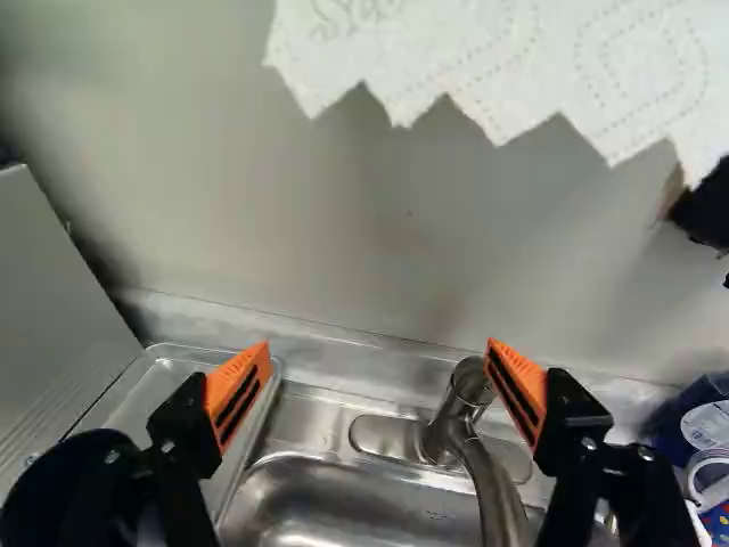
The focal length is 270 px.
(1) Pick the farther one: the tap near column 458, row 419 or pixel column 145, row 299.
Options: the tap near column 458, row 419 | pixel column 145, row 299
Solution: pixel column 145, row 299
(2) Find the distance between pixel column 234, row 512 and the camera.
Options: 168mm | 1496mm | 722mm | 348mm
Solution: 348mm
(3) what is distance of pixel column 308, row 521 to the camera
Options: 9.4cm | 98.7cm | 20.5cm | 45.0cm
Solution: 45.0cm
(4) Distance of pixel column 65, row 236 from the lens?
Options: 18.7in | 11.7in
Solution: 11.7in
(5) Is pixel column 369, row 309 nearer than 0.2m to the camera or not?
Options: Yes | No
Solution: No
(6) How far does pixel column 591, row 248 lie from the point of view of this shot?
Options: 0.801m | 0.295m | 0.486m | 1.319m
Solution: 0.295m
